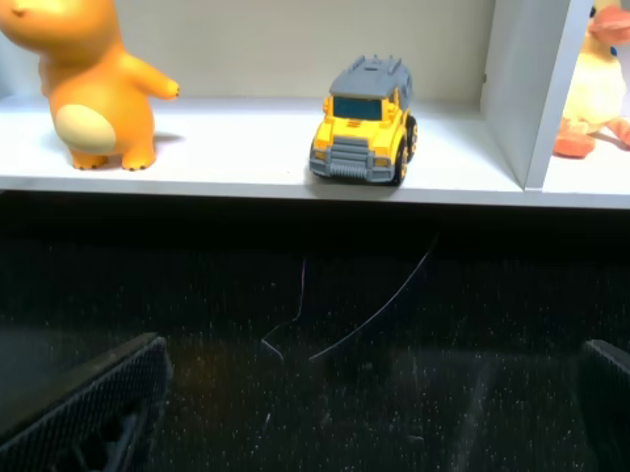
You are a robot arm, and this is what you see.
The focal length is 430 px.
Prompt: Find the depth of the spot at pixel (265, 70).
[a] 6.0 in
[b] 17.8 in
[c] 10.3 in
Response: b

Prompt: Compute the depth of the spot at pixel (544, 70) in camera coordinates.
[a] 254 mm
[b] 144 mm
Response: a

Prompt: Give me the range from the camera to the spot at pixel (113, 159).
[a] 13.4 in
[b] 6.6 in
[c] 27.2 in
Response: a

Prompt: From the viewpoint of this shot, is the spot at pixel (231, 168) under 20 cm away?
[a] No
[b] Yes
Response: a

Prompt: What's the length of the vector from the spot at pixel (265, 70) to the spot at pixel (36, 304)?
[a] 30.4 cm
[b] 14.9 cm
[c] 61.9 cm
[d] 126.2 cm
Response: a

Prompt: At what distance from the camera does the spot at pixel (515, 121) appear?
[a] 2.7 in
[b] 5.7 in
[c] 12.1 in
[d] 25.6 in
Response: c

